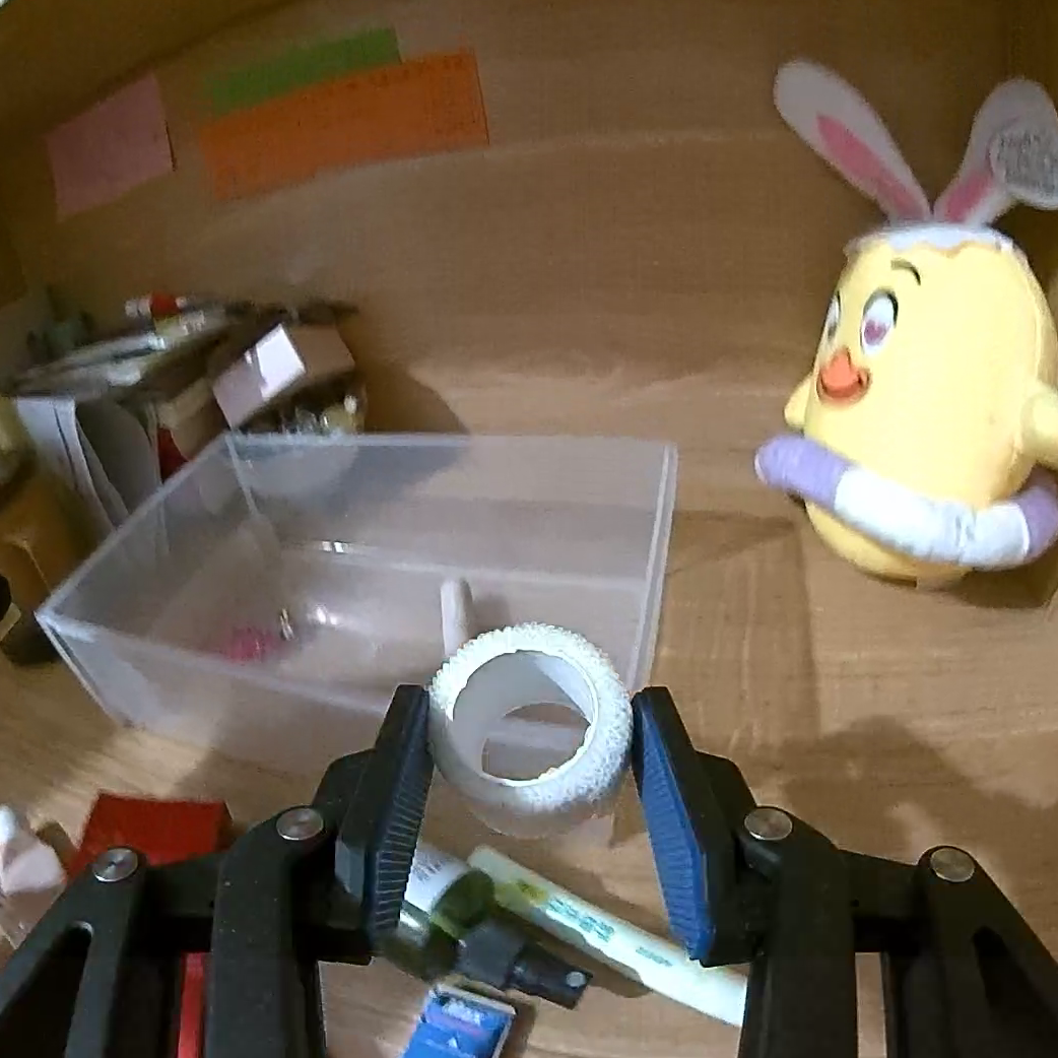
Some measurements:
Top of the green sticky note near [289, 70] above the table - 0.304 m
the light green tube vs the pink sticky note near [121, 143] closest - The light green tube
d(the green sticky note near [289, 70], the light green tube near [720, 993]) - 0.516 m
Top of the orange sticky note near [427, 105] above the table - 0.267 m
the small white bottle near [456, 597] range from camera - 0.297 m
